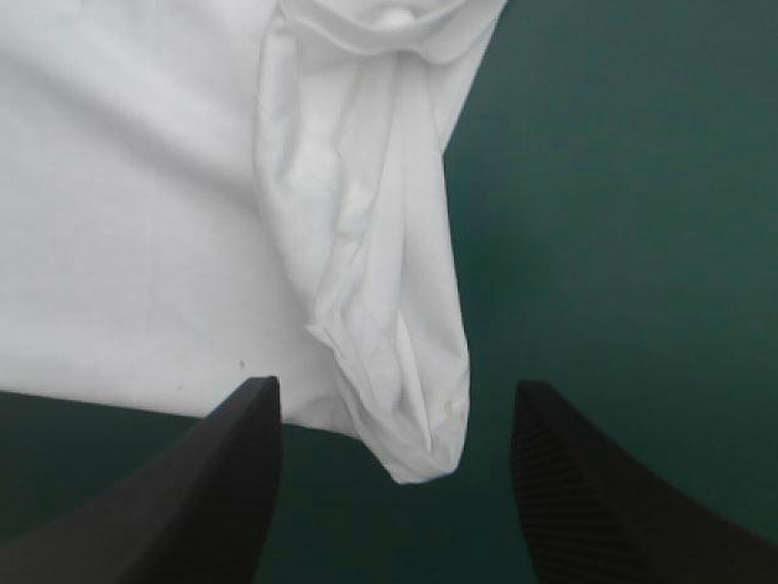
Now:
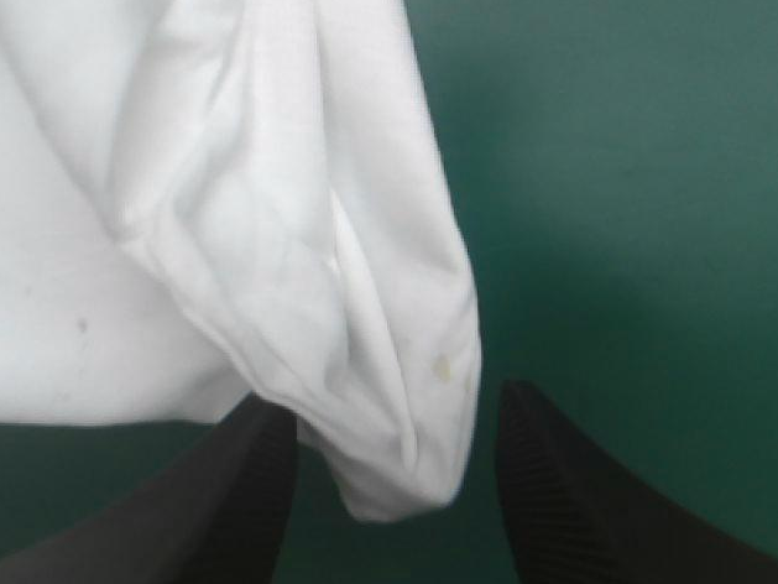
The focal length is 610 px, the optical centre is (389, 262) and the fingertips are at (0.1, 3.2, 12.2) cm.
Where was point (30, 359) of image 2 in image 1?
[207, 380]
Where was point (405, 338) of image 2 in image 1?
[429, 390]
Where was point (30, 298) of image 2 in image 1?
[213, 346]
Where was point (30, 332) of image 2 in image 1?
[209, 364]
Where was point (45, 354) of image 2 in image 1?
[216, 378]
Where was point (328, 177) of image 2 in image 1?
[398, 301]
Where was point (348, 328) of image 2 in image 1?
[401, 382]
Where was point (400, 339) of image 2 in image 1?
[427, 390]
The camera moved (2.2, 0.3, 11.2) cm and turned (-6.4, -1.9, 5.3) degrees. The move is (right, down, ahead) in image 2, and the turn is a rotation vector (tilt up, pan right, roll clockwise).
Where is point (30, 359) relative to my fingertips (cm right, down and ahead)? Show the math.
Same point in image 1: (207, 380)
Lens distortion: small
Corrected for the turn = (207, 380) rotated by (6.4, 1.9, -5.3) degrees = (240, 325)
Shift in x = 240 − 30 = 210 px
Pixels from centre = 240 − 389 = -149 px
Depth = (focal length × move right − pixels from centre × move ahead) ÷ shift = (610 × 2.2 − (-149) × 11.2) ÷ 210 = (1342 − (-1668.8)) ÷ 210 = 3010.8 ÷ 210 = 14.3 cm
Right of the camera = (x − centre x) × depth ÷ focal length = (30 − 389) × 14.3 ÷ 610 = -8.4 cm
Down from the camera = (y − centre y) × depth ÷ focal length = (359 − 262) × 14.3 ÷ 610 = 2.3 cm
From the fingertips = (right, down, depth) − fingertips = (-8.4, 2.3, 14.3) − (0.1, 3.2, 12.2) = (-8.5, -0.9, 2.1) cm
Would the fingertips close on that exact spot? no
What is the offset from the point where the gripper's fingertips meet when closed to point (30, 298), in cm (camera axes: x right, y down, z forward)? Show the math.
Same point in image 1: (213, 346)
Lens distortion: small
Corrected for the turn = (213, 346) rotated by (6.4, 1.9, -5.3) degrees = (242, 292)
Shift in x = 242 − 30 = 212 px
Pixels from centre = 242 − 389 = -147 px
Depth = (focal length × move right − pixels from centre × move ahead) ÷ shift = (610 × 2.2 − (-147) × 11.2) ÷ 212 = (1342 − (-1646.4)) ÷ 212 = 2988.4 ÷ 212 = 14.1 cm
Right of the camera = (x − centre x) × depth ÷ focal length = (30 − 389) × 14.1 ÷ 610 = -8.3 cm
Down from the camera = (y − centre y) × depth ÷ focal length = (298 − 262) × 14.1 ÷ 610 = 0.8 cm
From the fingertips = (right, down, depth) − fingertips = (-8.3, 0.8, 14.1) − (0.1, 3.2, 12.2) = (-8.4, -2.4, 1.9) cm
Would the fingertips close on that exact spot? no
